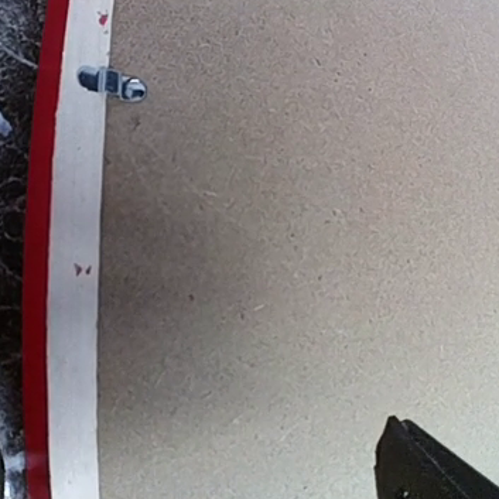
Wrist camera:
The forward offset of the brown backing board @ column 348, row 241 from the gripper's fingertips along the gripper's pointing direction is 8.0 cm.
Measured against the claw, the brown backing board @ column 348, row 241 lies right.
